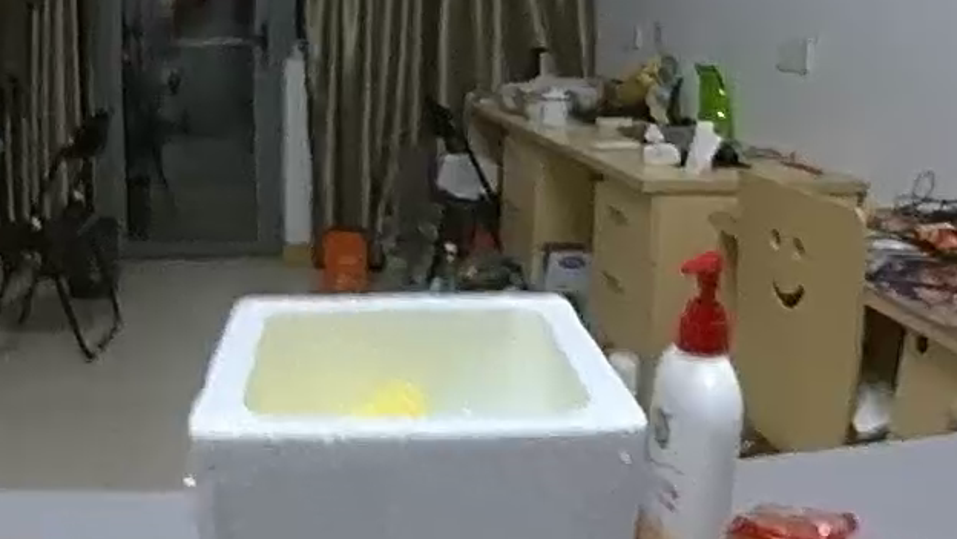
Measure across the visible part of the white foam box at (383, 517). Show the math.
Actual size: about 17.2 cm
Endpoints: (197, 519), (634, 515)
Size in pixels = sqrt((634 - 197)^2 + (519 - 515)^2) = 437 px
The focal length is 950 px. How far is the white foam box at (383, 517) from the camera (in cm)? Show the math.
Distance = focal length * actual size / size in pixels = 950 * 17.2 / 437 = 37.4 cm
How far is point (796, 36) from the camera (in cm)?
235.0
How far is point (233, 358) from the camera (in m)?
0.414
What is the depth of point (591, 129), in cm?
280.4
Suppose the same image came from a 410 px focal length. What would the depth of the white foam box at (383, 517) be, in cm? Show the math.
Distance = focal length * actual size / size in pixels = 410 * 17.2 / 437 = 16.1 cm
